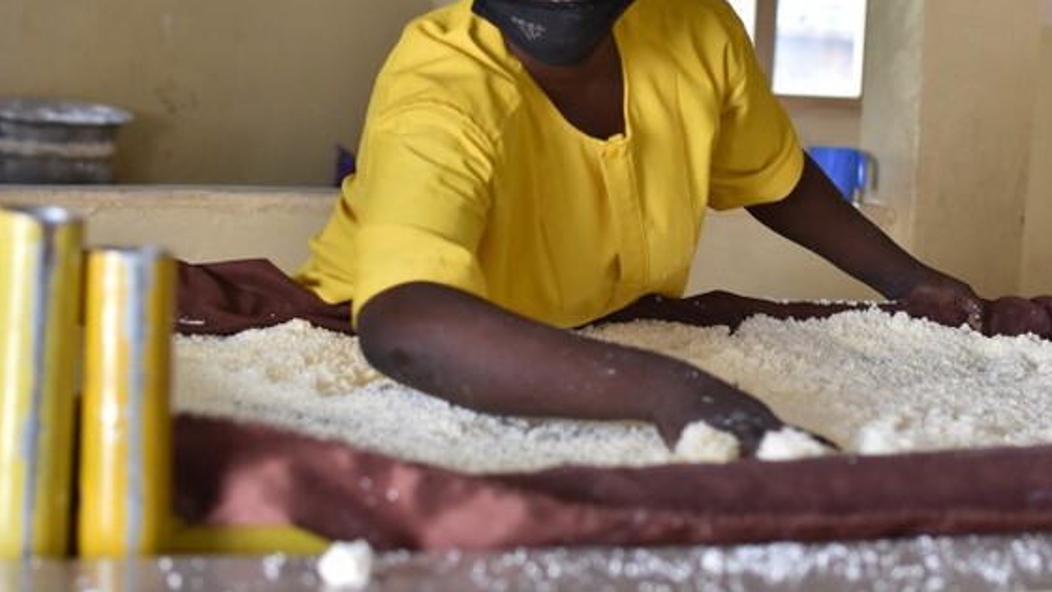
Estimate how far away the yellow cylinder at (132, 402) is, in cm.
119.9
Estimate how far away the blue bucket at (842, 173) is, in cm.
455.1
